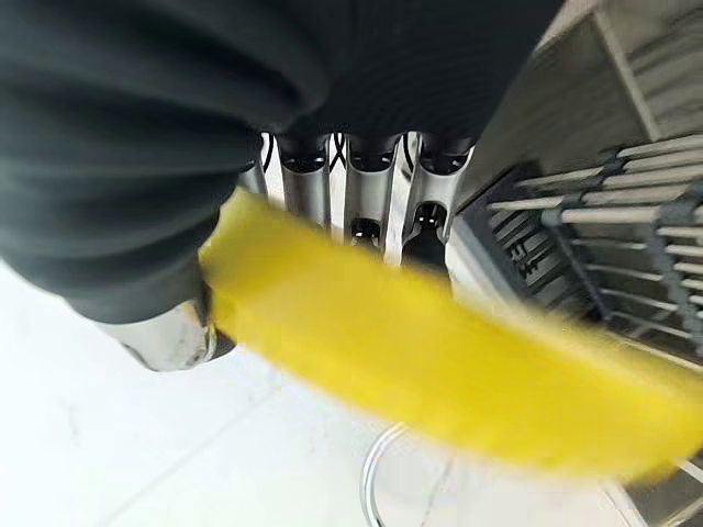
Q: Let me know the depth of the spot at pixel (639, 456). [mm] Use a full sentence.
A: The distance between the lens and the spot at pixel (639, 456) is 84 mm.
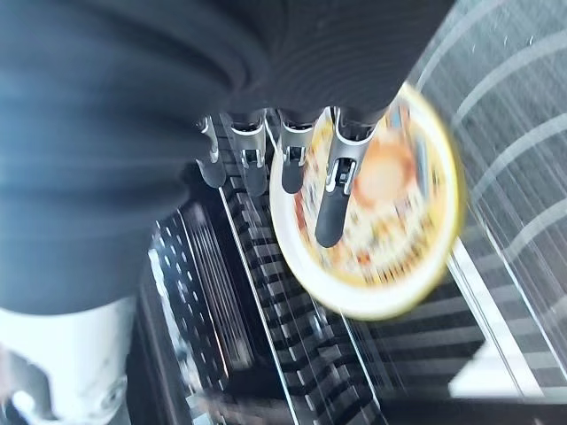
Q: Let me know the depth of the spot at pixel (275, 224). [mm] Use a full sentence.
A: The distance between the lens and the spot at pixel (275, 224) is 295 mm.
